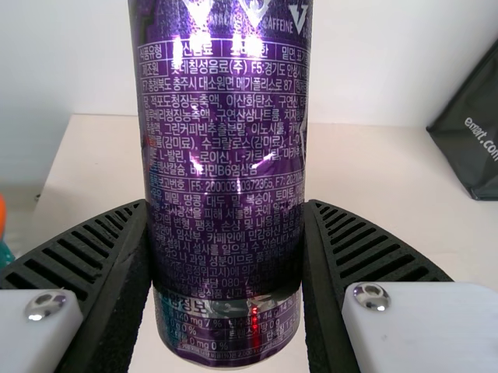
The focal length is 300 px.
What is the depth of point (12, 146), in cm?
39.2
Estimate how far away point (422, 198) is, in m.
0.35
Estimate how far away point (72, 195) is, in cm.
29.4
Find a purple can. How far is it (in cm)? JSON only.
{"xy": [222, 65], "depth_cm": 8.0}
